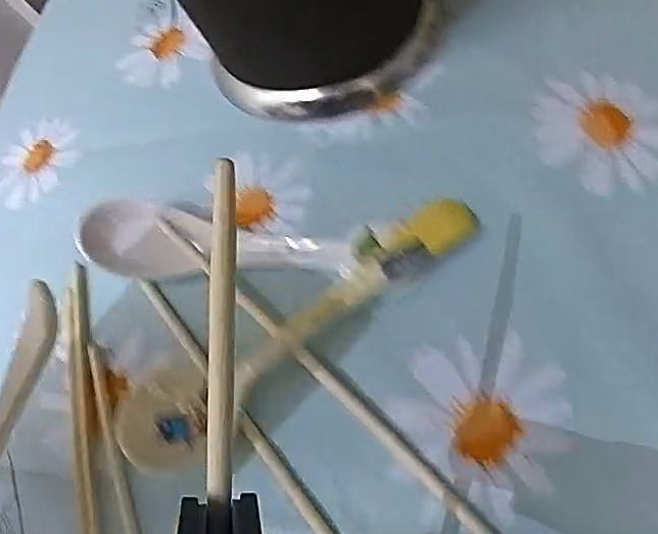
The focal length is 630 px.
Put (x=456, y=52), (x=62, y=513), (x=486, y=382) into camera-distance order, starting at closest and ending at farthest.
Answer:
1. (x=486, y=382)
2. (x=62, y=513)
3. (x=456, y=52)

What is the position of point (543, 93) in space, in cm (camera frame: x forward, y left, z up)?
(25.1, -9.3, 7.5)

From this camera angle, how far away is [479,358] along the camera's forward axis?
21.5 cm

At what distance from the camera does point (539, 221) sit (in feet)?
0.751

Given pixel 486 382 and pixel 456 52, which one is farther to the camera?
pixel 456 52

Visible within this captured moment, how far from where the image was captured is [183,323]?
255 millimetres

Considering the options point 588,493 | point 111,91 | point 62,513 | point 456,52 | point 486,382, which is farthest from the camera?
point 111,91

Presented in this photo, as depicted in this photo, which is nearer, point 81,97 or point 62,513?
point 62,513

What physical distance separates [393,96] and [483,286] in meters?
0.097

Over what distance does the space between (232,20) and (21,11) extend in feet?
5.779

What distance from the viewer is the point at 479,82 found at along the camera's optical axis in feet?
0.859

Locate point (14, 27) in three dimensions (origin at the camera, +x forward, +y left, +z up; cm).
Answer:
(161.8, 89.2, 75.7)

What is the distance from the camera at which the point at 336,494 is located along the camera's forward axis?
209 mm

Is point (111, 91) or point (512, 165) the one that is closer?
point (512, 165)

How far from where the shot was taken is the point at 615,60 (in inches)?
9.75

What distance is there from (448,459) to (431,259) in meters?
0.074

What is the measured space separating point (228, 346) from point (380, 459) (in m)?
0.108

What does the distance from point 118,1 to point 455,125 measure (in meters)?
0.245

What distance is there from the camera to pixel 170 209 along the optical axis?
0.867 feet

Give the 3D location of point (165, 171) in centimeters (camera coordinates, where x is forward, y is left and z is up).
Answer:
(29.2, 7.7, 4.7)

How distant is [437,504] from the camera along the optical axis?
0.198 m

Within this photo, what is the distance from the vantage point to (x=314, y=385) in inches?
8.97

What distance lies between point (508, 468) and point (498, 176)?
11.1 centimetres
